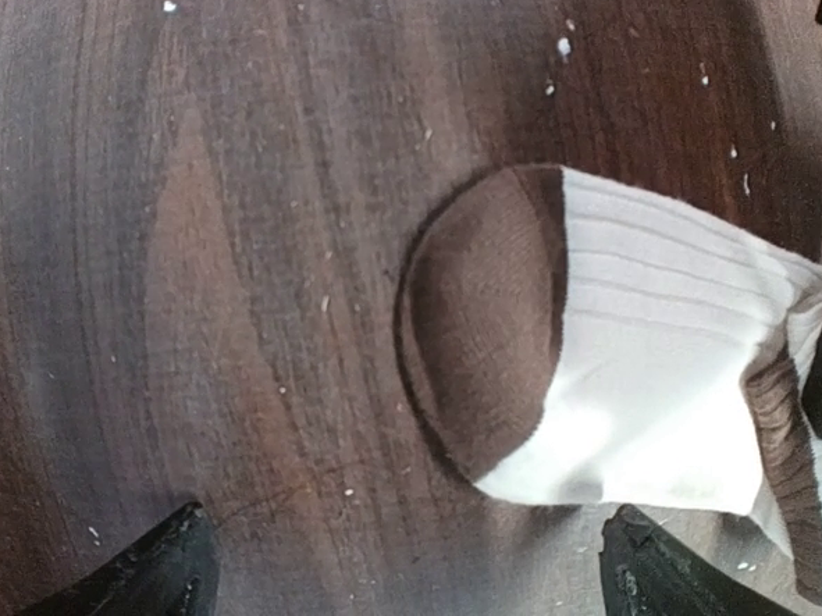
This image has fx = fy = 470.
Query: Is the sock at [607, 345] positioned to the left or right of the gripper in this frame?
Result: Easy: right.
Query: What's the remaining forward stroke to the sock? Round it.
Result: Still 2 centimetres.
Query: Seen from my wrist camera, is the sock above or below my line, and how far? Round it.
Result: Should be 4 centimetres up.
